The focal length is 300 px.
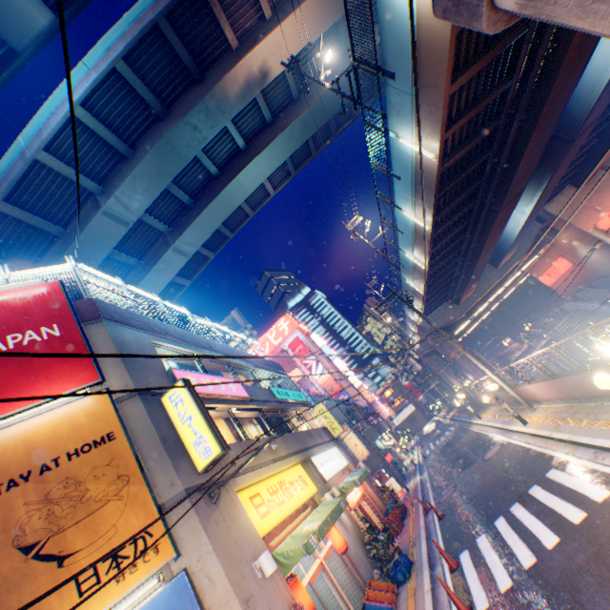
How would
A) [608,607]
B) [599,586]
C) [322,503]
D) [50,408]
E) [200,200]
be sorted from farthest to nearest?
[200,200] → [322,503] → [50,408] → [599,586] → [608,607]

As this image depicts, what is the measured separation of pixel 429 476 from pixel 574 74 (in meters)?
23.8

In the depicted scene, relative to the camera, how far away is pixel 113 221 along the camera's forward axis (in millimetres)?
19203

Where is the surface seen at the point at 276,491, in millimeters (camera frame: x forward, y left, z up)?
(10430, 961, -6372)

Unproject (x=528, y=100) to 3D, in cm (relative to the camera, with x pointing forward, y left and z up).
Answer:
(1098, -804, 736)

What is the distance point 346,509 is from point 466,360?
832 inches

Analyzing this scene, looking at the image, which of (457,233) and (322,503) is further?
(457,233)

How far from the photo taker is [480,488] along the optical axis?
12852 millimetres

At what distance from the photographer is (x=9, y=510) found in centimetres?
592

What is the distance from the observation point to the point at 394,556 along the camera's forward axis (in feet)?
40.9

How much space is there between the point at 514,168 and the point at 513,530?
545 inches

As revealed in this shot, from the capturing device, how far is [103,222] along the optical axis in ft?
61.8

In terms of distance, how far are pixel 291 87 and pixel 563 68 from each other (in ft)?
57.1

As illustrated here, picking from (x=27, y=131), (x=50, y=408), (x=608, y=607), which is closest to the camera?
(x=608, y=607)

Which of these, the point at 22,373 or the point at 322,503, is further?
the point at 322,503

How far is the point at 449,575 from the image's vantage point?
361 inches

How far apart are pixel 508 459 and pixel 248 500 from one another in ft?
36.9

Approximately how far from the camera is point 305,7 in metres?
18.0

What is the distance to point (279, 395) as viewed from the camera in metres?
18.1

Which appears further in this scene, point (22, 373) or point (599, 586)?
point (22, 373)

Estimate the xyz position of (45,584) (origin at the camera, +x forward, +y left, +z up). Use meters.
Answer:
(5.38, 4.58, -4.94)

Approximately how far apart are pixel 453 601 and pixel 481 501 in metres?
5.44

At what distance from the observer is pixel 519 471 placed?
11281mm
